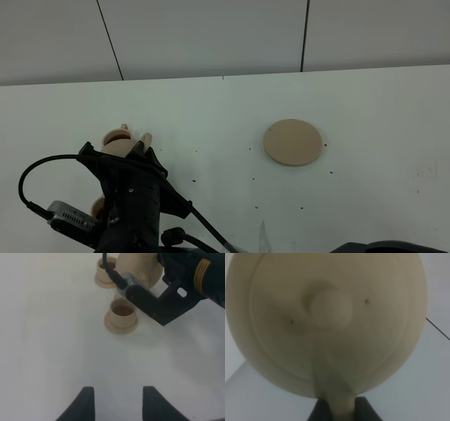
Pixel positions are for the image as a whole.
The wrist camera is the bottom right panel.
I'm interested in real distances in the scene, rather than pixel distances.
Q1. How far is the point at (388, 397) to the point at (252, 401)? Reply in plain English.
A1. The vector from the point at (388, 397) to the point at (252, 401) has a length of 26.0cm.

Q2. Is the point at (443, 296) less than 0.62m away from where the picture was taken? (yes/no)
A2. yes

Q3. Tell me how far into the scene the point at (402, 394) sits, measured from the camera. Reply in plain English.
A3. The estimated depth of the point at (402, 394) from the camera is 48.0cm.

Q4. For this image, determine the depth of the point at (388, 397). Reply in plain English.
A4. The point at (388, 397) appears at a camera distance of 48.4cm.

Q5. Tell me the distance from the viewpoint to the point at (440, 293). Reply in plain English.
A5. In camera coordinates, the point at (440, 293) has a depth of 43.9cm.

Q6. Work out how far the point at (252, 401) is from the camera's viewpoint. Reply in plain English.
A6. The estimated depth of the point at (252, 401) from the camera is 48.7cm.

